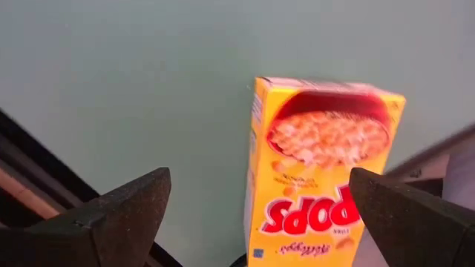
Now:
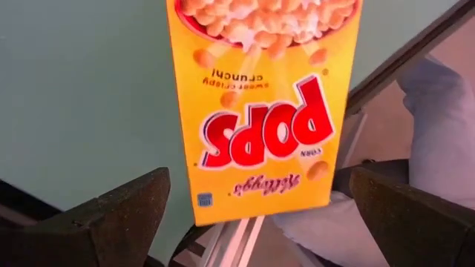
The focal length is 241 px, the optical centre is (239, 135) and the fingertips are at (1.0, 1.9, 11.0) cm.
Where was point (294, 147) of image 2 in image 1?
[329, 226]
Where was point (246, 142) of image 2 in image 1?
[295, 219]
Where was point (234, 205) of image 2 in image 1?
[278, 260]
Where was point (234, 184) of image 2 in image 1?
[281, 245]
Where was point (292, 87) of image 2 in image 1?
[334, 189]
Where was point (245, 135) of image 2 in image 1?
[295, 214]
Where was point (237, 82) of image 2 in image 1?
[296, 182]
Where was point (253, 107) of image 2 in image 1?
[304, 198]
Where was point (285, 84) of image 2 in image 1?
[329, 186]
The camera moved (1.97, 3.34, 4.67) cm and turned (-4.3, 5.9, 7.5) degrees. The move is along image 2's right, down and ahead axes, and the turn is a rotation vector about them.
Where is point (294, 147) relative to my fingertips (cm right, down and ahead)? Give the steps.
Match in image 1: (329, 226)
Lens distortion: small
Without the rotation = (329, 226) rotated by (4.3, -5.9, -7.5) degrees = (309, 193)
Disparity in y = 193 − 147 = 46 px
Pixels from centre = 193 − 135 = 58 px
Depth = (focal length × move down − pixels from centre × move ahead) ÷ disparity = (241 × 3.34 − 58 × 4.67) ÷ 46 = (804.94 − 270.86) ÷ 46 = 534.08 ÷ 46 = 11.6 cm
Right of the camera = (x − centre x) × depth ÷ focal length = (294 − 239) × 11.6 ÷ 241 = 2.6 cm
Down from the camera = (y − centre y) × depth ÷ focal length = (147 − 135) × 11.6 ÷ 241 = 0.6 cm
From the fingertips = (right, down, depth) − fingertips = (2.6, 0.6, 11.6) − (1.0, 1.9, 11.0) = (1.6, -1.3, 0.6) cm
Between the fingers? maybe
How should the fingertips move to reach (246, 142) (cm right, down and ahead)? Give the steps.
Match in image 1: (295, 219)
Lens distortion: small
Without the rotation = (295, 219) rotated by (4.3, -5.9, -7.5) degrees = (277, 192)
Disparity in y = 192 − 142 = 50 px
Pixels from centre = 192 − 135 = 57 px
Depth = (focal length × move down − pixels from centre × move ahead) ÷ disparity = (241 × 3.34 − 57 × 4.67) ÷ 50 = (804.94 − 266.19) ÷ 50 = 538.75 ÷ 50 = 10.8 cm
Right of the camera = (x − centre x) × depth ÷ focal length = (246 − 239) × 10.8 ÷ 241 = 0.3 cm
Down from the camera = (y − centre y) × depth ÷ focal length = (142 − 135) × 10.8 ÷ 241 = 0.3 cm
From the fingertips = (right, down, depth) − fingertips = (0.3, 0.3, 10.8) − (1.0, 1.9, 11.0) = (-0.7, -1.6, -0.2) cm
Between the fingers? maybe
